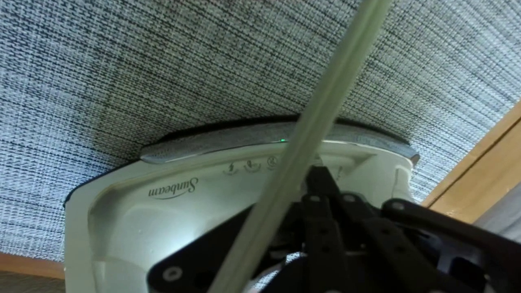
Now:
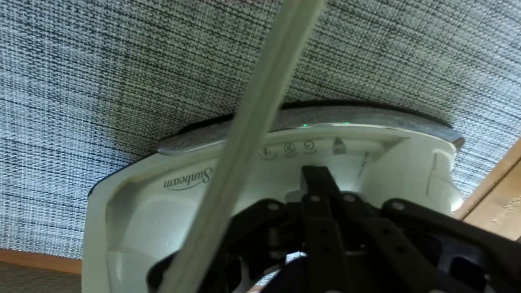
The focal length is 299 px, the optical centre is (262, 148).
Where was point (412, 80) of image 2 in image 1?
[381, 109]
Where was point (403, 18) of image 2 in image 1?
[380, 56]
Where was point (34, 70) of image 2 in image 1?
[14, 62]
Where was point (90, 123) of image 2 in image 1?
[70, 121]
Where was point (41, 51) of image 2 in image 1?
[26, 44]
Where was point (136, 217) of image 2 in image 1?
[120, 222]
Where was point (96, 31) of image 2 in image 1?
[91, 31]
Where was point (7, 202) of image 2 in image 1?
out of view
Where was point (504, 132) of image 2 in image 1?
[446, 157]
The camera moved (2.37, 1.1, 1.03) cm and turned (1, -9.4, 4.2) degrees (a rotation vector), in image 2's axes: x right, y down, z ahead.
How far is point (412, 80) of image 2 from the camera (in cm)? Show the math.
Same point in image 1: (381, 109)
Lens distortion: small
Corrected for the turn = (381, 109) rotated by (-1, 9.4, -4.2) degrees = (439, 100)
Disparity in x = 439 − 412 = 27 px
Pixels from centre = 439 − 262 = 177 px
Depth = (focal length × move right − pixels from centre × move ahead) ÷ disparity = (299 × 2.37 − 177 × 1.03) ÷ 27 = (708.63 − 182.31) ÷ 27 = 526.32 ÷ 27 = 19.5 cm
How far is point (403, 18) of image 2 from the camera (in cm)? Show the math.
Same point in image 1: (380, 56)
Lens distortion: small
Corrected for the turn = (380, 56) rotated by (-1, 9.4, -4.2) degrees = (433, 44)
Disparity in x = 433 − 403 = 30 px
Pixels from centre = 433 − 262 = 171 px
Depth = (focal length × move right − pixels from centre × move ahead) ÷ disparity = (299 × 2.37 − 171 × 1.03) ÷ 30 = (708.63 − 176.13) ÷ 30 = 532.5 ÷ 30 = 17.8 cm
